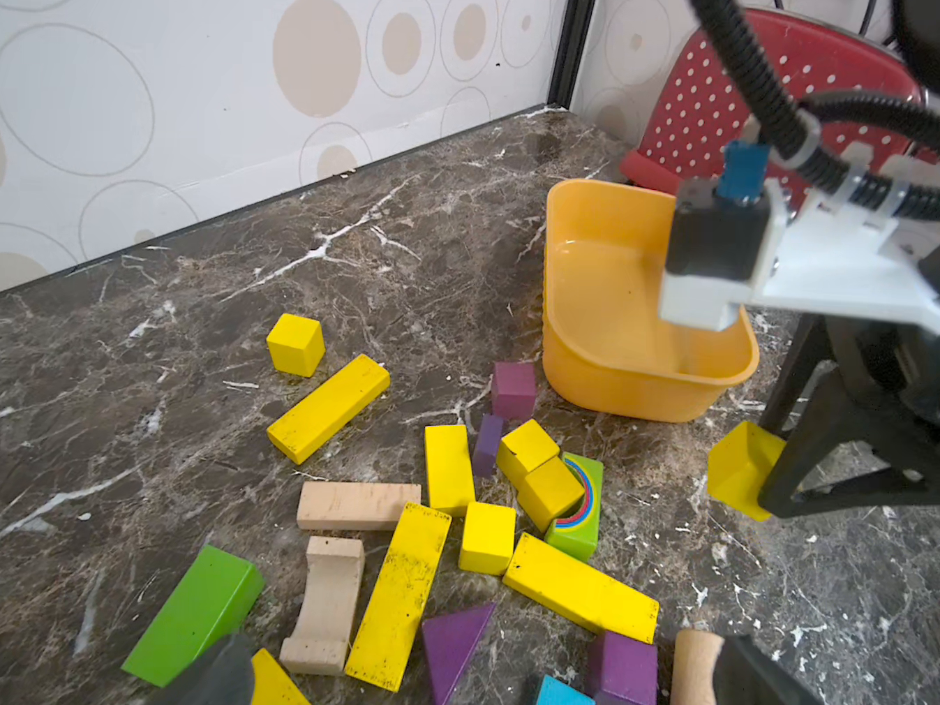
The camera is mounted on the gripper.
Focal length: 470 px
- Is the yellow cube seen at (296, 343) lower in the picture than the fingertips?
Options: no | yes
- no
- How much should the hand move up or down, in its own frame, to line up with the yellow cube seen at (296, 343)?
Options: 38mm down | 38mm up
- 38mm down
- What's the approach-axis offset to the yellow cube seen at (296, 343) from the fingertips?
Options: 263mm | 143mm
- 263mm
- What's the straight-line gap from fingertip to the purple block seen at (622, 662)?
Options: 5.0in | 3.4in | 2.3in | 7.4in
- 7.4in
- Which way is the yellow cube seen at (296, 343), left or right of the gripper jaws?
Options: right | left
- left
